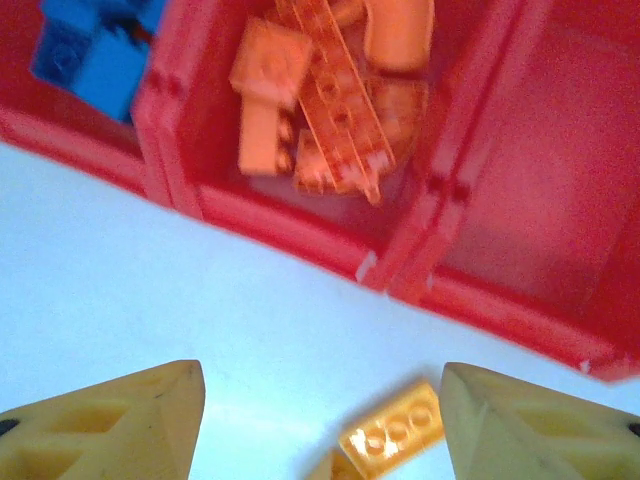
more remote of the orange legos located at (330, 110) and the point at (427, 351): the point at (427, 351)
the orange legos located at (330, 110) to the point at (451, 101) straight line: 6 centimetres
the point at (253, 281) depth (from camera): 24 centimetres
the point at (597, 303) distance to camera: 21 centimetres
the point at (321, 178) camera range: 21 centimetres
